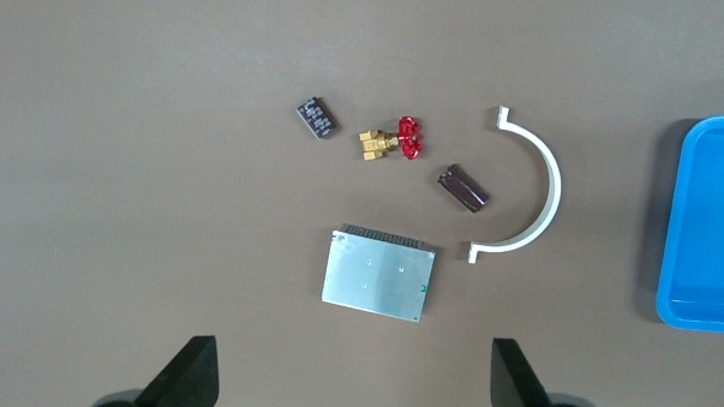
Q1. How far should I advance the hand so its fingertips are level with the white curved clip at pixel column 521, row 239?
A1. 41.0 cm

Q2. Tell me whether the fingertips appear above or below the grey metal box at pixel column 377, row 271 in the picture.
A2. below

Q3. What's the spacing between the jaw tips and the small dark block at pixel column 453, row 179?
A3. 42.1 cm

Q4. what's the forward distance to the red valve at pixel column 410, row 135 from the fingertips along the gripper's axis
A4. 39.0 cm

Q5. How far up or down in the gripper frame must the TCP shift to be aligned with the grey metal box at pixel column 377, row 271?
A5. down: 8.1 cm

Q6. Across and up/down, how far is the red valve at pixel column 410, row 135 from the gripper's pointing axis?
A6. right: 4.1 cm, then up: 9.0 cm

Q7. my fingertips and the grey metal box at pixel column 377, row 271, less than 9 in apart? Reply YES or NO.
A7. NO

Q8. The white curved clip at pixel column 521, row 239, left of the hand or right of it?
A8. right

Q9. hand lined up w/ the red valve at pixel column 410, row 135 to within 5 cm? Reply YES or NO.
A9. NO

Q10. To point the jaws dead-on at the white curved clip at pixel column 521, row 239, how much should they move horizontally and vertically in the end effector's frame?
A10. right: 18.1 cm, then down: 3.8 cm

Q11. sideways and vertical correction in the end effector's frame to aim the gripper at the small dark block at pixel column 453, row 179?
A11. right: 9.5 cm, then up: 3.6 cm

